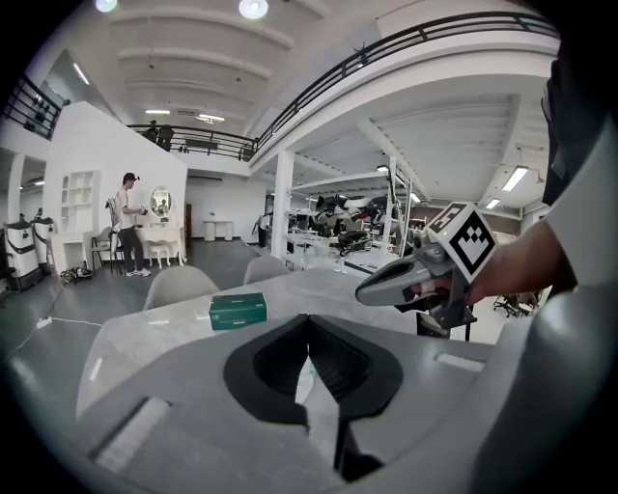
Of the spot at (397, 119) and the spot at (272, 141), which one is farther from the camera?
The spot at (272, 141).
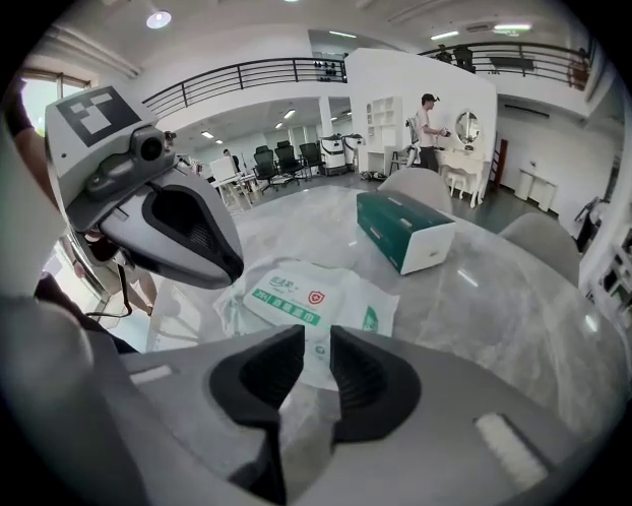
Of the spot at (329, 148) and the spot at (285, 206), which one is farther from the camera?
The spot at (329, 148).
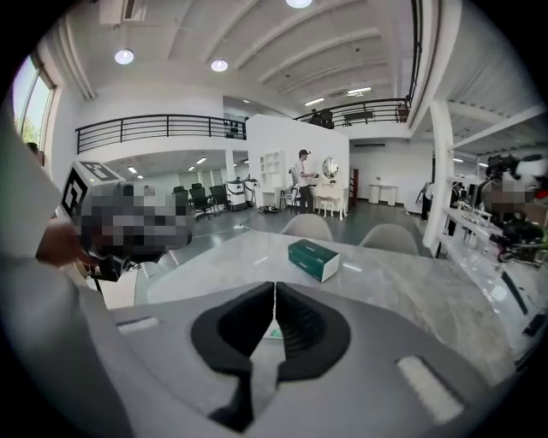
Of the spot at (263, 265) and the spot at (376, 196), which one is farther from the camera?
The spot at (376, 196).
